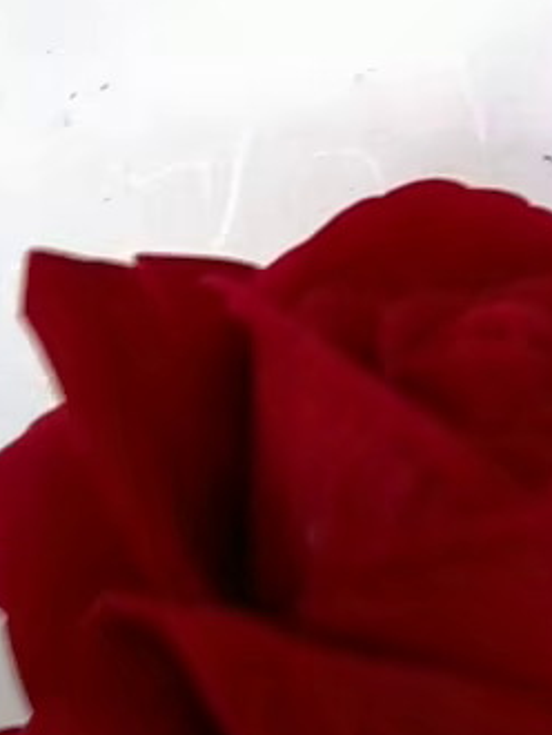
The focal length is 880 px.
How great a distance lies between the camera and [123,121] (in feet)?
0.462

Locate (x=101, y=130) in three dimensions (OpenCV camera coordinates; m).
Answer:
(-0.027, -0.037, 0.143)

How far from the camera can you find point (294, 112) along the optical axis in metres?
0.127

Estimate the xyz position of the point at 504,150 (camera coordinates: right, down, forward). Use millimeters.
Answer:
(30, -28, 113)

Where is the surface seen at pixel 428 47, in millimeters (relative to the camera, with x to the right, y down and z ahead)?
(20, -42, 117)

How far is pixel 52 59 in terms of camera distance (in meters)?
0.147

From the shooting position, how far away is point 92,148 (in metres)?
0.144

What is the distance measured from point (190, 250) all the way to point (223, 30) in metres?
0.032

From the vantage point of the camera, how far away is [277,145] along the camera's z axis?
0.129 metres

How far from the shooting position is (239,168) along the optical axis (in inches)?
5.19

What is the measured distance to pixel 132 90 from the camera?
0.458 feet

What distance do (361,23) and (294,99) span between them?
0.045 ft

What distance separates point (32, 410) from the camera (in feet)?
0.504

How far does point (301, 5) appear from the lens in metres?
0.126
